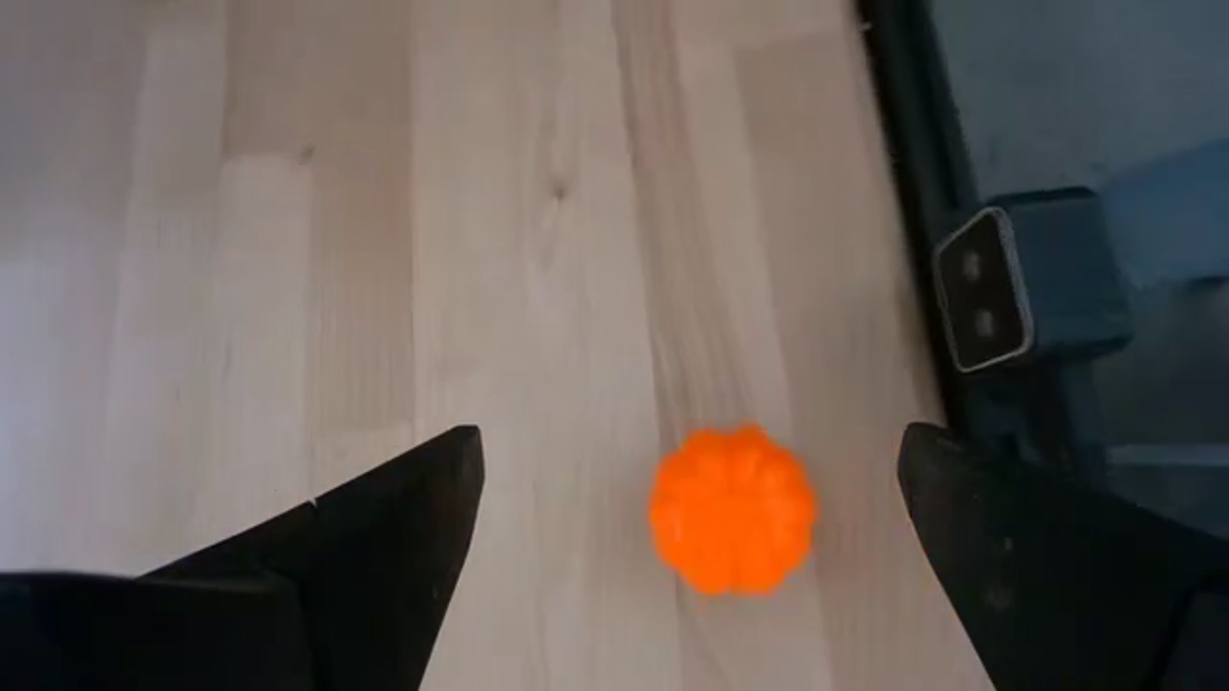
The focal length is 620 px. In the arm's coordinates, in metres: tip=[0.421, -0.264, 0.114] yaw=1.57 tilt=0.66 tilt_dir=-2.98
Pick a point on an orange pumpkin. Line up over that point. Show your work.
Orange pumpkin: at (732, 511)
Spot straight below the gripper: (688, 494)
Error right in the image ≈ 0.012 m
Error up in the image ≈ -0.005 m
Image right, in the arm's axes = (cos(yaw), sin(yaw)) = (cos(1.57), sin(1.57)) = (0.001, 1.000)
Image up, in the arm's axes = (-sin(yaw), cos(yaw)) = (-1.000, 0.001)
Move = error right × image right + error up × image up = 0.012 × (0.001, 1.000) + (-0.005) × (-1.000, 0.001) = (0.005, 0.012) m
Target = tip + move = (0.421, -0.264) + (0.005, 0.012) = (0.426, -0.252) m
Length of the move = √(0.005² + 0.012²) = 0.013 m
Lined up to begin with (within 0.02 m)? 0.013 < 0.02, so yes
